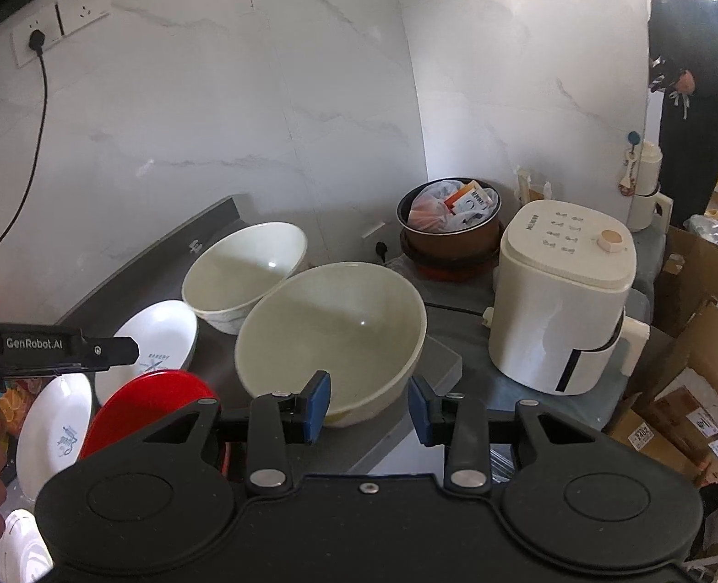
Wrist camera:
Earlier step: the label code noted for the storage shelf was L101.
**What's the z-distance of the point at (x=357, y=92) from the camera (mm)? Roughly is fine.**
674 mm

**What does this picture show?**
A black two-fingered gripper is in front of a grey counter with large cream bowls, white oval dishes, a red bowl and a cream air fryer, with cardboard boxes off to the right.

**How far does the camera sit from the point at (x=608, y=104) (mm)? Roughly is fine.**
435 mm

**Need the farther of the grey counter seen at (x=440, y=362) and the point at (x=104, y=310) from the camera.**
the point at (x=104, y=310)

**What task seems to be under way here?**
The gripper seems to be about to handle one of the large cream bowls, though the exact task isn't clear.

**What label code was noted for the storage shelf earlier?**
The label code noted for the storage shelf was L101.

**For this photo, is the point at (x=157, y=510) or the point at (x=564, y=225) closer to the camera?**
the point at (x=157, y=510)

